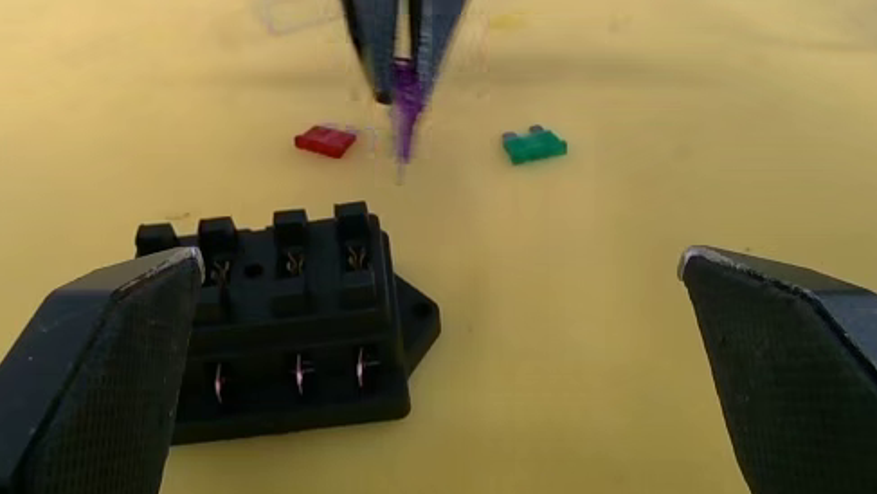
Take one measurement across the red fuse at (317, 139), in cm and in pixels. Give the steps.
Real span: about 1.8 cm
Edges: (300, 135), (349, 146)
Span in the image = sqrt((349 - 300)^2 + (146 - 135)^2) = 50 px
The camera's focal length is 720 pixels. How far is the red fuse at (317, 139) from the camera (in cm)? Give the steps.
Depth = focal length * real span / span in the image = 720 * 1.8 / 50 = 25.9 cm
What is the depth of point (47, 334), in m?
0.069
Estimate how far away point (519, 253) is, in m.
0.193
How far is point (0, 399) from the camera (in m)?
0.062
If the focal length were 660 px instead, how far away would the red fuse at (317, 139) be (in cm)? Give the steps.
Depth = focal length * real span / span in the image = 660 * 1.8 / 50 = 23.8 cm
